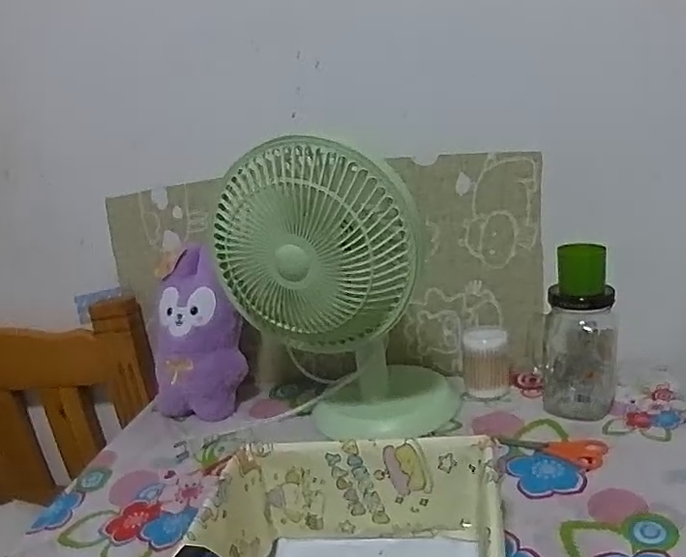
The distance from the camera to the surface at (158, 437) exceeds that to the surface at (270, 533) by 26.2 cm.
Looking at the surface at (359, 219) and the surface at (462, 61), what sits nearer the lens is the surface at (359, 219).
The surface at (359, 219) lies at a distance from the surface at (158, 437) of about 40.1 cm.
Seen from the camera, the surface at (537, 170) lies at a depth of 69.6 cm.
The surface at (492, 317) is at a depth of 75.1 cm.
